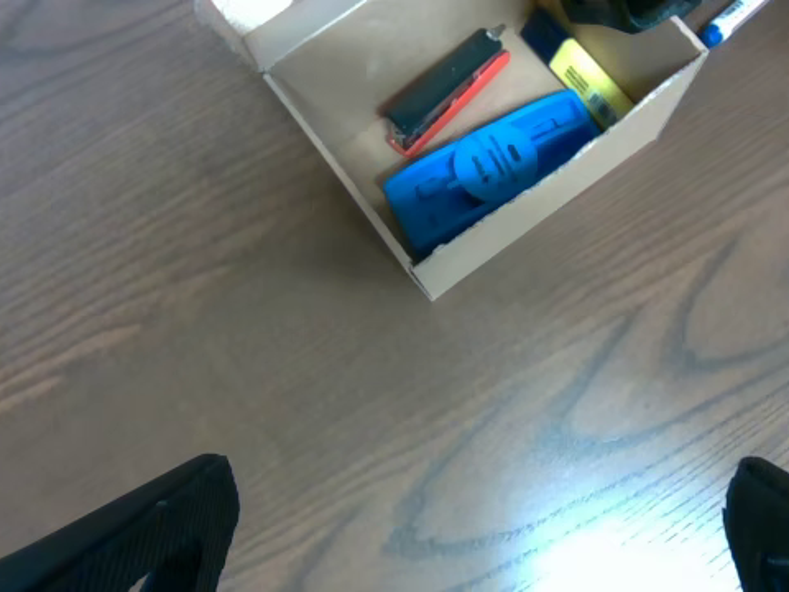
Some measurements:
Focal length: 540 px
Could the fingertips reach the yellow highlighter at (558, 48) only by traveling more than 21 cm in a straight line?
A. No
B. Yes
B
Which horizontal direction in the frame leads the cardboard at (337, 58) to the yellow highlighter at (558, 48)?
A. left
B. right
B
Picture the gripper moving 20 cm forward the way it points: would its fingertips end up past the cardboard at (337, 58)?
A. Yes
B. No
B
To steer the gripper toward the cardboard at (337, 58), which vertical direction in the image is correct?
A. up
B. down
A
